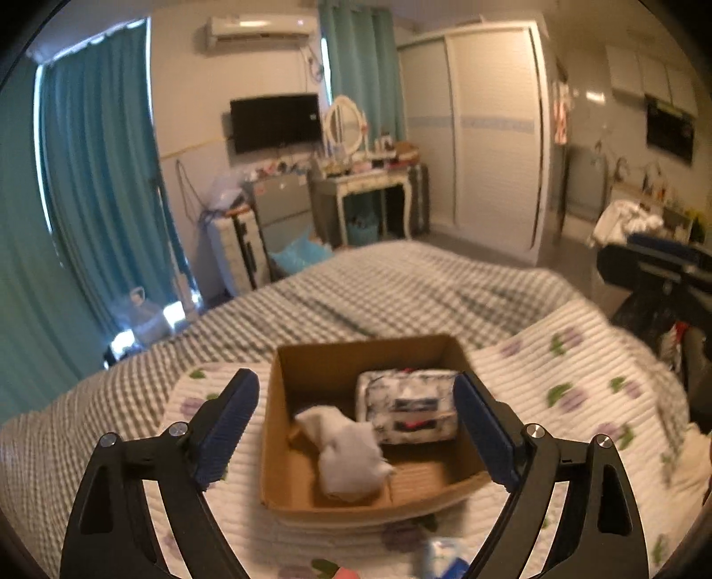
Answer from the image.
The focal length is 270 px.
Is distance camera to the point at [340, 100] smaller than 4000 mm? Yes.
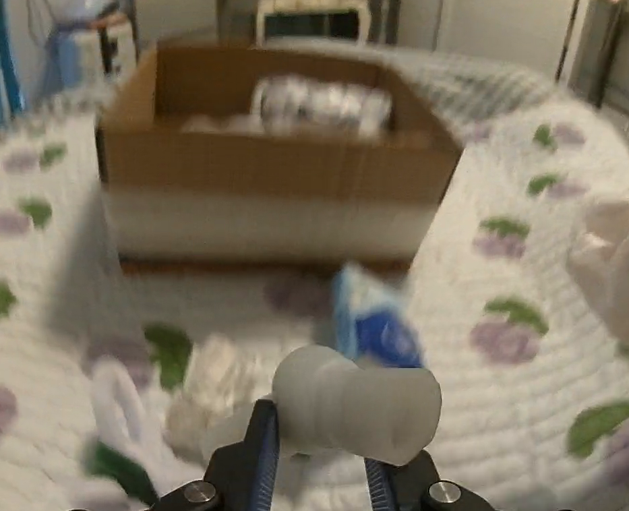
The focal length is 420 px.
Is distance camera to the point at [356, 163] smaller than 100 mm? No.
